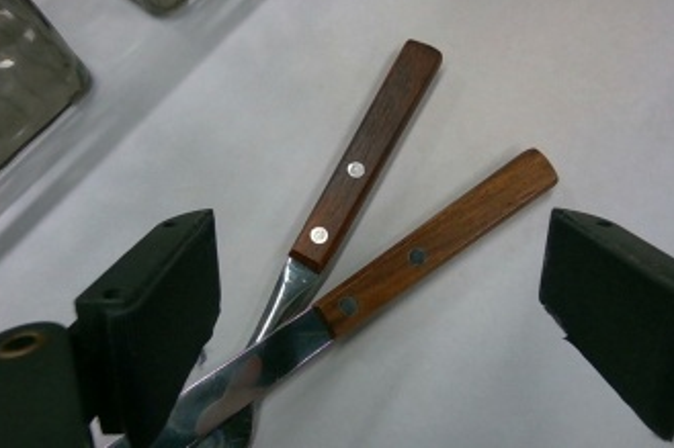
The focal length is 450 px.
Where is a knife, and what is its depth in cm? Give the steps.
Location: (244, 379)
Opposite edges: (339, 286), (363, 320)
Span in pixels = sqrt((363 - 339)^2 + (320 - 286)^2) = 42 px
Actual span: about 1.3 cm
Depth = focal length * actual span / span in pixels = 450 * 1.3 / 42 = 13.9 cm
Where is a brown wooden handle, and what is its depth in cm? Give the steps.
Location: (416, 64)
Opposite edges: (348, 145), (384, 165)
Span in pixels = sqrt((384 - 348)^2 + (165 - 145)^2) = 41 px
Actual span: about 1.5 cm
Depth = focal length * actual span / span in pixels = 450 * 1.5 / 41 = 16.5 cm
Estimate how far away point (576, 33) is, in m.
0.19
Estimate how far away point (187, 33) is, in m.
0.18
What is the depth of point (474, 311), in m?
0.15
